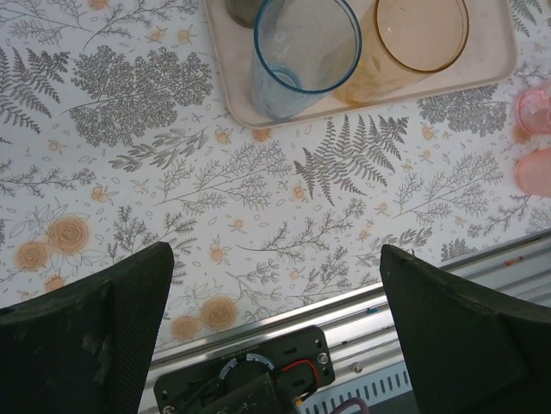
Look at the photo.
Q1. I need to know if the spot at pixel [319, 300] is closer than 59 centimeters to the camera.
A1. Yes.

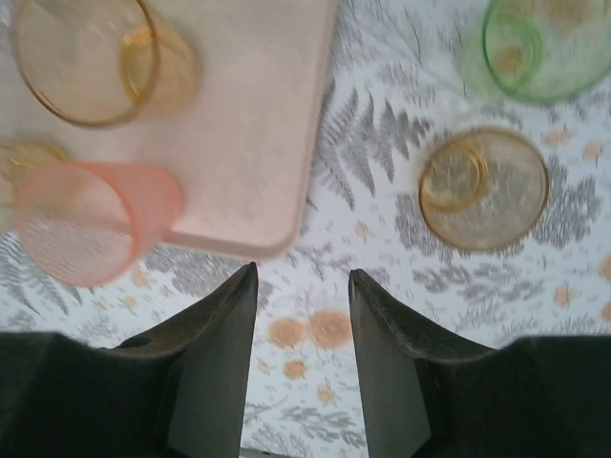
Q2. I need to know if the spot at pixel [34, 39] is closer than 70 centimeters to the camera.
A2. Yes.

